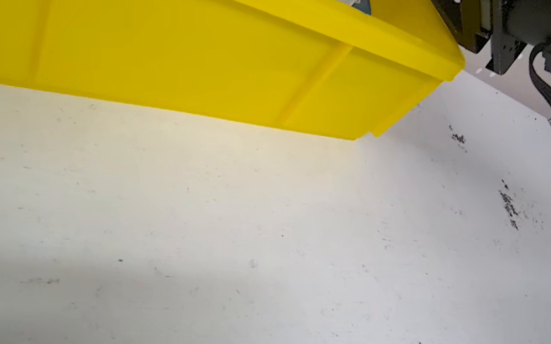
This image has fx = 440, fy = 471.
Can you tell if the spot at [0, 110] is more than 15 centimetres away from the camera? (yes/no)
Yes
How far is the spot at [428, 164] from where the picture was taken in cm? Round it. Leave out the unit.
43
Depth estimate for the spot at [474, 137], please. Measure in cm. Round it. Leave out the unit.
53
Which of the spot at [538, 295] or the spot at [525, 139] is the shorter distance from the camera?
spot at [538, 295]
